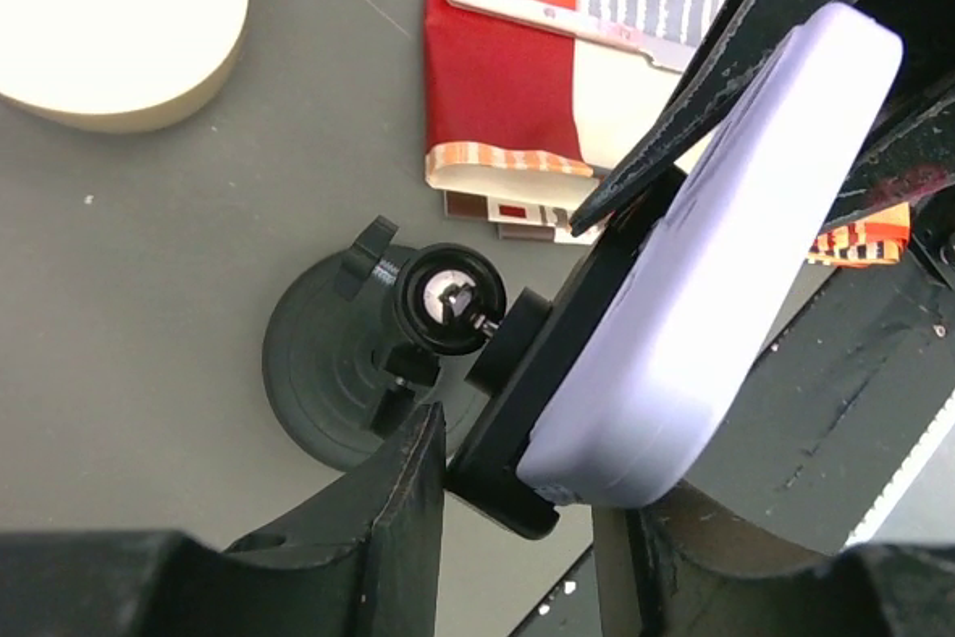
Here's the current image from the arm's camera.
Relative to the gripper, the phone is on the right.
